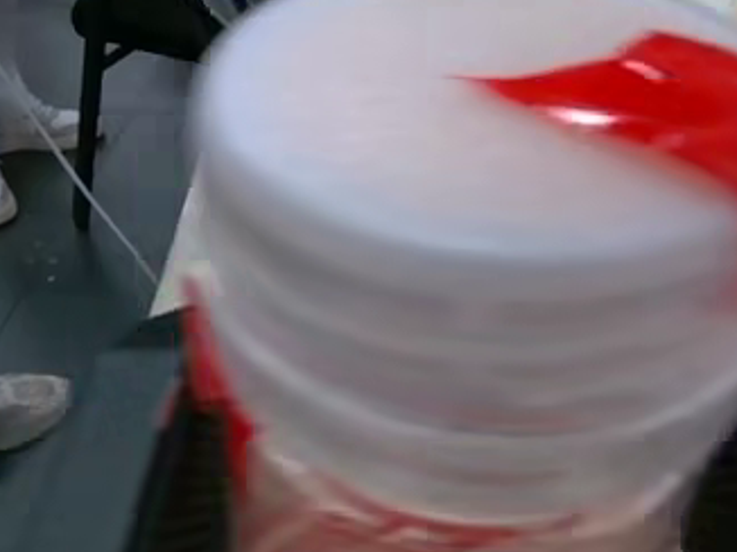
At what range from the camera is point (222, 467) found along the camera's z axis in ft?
0.239

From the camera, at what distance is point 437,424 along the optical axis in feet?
0.200

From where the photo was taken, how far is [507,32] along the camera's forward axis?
0.068 m

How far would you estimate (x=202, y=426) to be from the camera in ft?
0.227

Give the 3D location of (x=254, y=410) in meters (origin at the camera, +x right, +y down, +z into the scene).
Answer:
(-0.009, 0.010, 0.068)

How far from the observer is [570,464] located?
0.065 m

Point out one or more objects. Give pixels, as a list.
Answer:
- cap (503, 184)

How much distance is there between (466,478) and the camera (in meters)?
0.064

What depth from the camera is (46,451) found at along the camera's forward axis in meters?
0.064

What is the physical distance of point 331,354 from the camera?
0.061 m
